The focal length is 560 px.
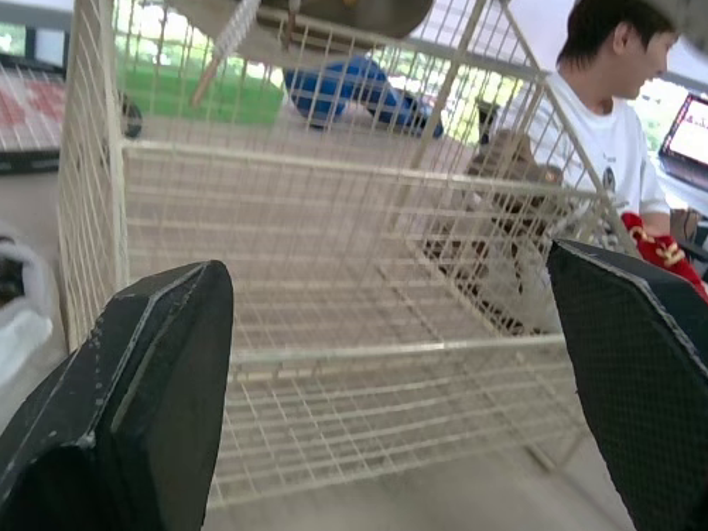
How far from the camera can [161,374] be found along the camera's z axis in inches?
2.52

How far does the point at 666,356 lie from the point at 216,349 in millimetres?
62

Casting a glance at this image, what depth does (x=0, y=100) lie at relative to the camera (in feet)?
1.58

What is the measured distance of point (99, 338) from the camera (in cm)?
6.7

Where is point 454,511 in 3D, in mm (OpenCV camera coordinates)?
(46, 112, 262)

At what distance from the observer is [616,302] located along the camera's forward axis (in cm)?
8.0

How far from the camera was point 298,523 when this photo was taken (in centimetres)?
23.2

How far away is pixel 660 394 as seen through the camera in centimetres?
6.9

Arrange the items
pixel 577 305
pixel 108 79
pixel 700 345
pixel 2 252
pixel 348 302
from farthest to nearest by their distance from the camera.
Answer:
pixel 348 302
pixel 2 252
pixel 108 79
pixel 577 305
pixel 700 345

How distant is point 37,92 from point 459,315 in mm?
447

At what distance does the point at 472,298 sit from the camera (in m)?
0.42

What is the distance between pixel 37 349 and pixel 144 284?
0.17 m

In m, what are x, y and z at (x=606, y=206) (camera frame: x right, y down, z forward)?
(0.133, -0.031, 0.295)

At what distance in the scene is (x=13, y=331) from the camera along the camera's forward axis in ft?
0.69

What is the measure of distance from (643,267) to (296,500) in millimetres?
199

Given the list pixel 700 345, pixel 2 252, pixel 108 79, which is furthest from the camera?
pixel 2 252

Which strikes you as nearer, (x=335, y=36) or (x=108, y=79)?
(x=108, y=79)

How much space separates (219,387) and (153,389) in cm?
3.0

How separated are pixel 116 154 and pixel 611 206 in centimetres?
24.2

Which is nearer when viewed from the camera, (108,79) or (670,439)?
(670,439)

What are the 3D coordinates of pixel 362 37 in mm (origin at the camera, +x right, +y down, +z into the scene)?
(4, -110, 261)

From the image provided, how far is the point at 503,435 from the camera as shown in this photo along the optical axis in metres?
0.31

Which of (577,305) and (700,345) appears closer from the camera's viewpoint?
(700,345)
